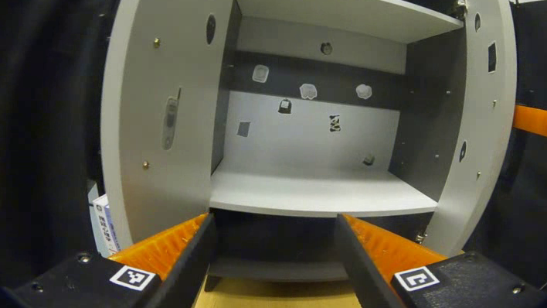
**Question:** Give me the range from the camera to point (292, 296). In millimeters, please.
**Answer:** Roughly 501 mm.

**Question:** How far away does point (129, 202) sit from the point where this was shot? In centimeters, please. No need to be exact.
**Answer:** 14 cm from the camera.

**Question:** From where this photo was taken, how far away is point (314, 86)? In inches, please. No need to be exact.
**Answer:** Around 24 in.

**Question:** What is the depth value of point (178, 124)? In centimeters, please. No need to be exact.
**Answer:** Maybe 22 cm.

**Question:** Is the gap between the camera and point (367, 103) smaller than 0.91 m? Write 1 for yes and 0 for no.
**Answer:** 1

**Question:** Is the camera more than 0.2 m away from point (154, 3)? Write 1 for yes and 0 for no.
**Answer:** 0

